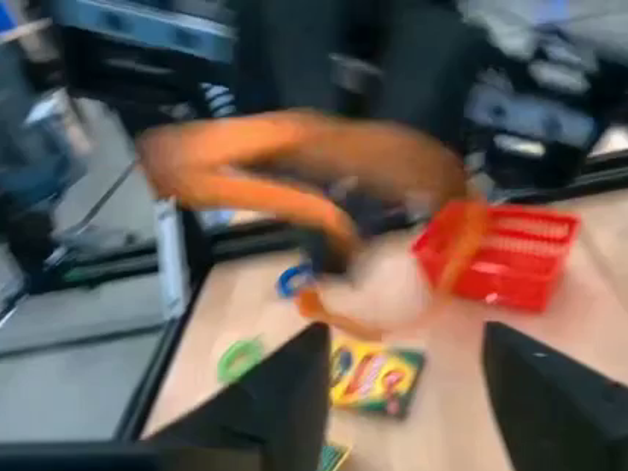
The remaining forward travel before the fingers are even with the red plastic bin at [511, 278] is 32.7 centimetres.
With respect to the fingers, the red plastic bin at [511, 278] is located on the right.
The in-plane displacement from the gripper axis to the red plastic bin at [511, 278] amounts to 12.7 centimetres right and 11.9 centimetres down.
